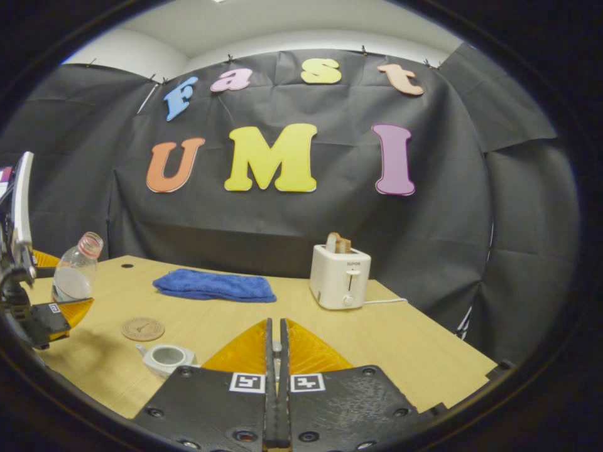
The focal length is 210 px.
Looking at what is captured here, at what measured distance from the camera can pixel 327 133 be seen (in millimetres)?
646

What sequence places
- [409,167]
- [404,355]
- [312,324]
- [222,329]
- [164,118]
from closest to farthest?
[404,355] < [222,329] < [312,324] < [409,167] < [164,118]

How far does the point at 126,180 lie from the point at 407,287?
126.2 cm

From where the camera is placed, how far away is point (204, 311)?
1.261ft

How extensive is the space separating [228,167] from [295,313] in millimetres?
600

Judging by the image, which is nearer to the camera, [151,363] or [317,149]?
[151,363]

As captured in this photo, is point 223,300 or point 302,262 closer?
point 223,300

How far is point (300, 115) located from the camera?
664 mm

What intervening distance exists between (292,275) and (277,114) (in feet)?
2.217

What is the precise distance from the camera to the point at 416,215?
0.593 m

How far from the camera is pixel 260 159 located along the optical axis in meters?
0.683

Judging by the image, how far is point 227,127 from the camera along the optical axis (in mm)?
704

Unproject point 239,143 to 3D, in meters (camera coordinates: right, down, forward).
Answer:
(-0.218, -0.355, 0.692)

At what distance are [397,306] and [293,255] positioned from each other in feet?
1.256

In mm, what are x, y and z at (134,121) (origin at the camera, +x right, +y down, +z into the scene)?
(-837, -680, 693)

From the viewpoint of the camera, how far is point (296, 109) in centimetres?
66.7

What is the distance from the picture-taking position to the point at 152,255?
743 mm
